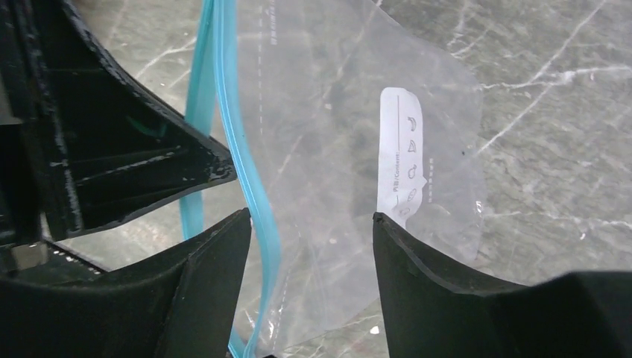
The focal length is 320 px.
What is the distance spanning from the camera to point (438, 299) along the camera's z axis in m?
0.062

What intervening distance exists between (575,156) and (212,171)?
16.00 inches

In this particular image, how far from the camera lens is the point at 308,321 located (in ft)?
1.108

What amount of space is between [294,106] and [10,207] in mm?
262

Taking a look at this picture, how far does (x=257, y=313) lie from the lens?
0.327 m

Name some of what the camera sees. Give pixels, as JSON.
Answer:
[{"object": "white label", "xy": [403, 149]}]

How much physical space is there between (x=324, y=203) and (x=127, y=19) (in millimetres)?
275

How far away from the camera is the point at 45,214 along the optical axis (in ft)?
0.388

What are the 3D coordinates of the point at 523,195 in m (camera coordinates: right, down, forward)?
(0.229, 0.021, 0.364)

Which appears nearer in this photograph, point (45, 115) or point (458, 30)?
point (45, 115)

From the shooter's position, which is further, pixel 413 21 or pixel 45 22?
pixel 413 21

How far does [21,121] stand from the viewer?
0.097 metres

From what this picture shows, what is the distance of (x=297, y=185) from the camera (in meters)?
0.339

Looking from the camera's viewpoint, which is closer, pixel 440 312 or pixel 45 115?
pixel 440 312

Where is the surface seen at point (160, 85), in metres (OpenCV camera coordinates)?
(-0.164, -0.094, 0.327)

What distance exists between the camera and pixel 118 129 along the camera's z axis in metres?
0.127

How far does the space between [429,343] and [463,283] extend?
0.57 inches

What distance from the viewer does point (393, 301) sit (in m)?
0.100
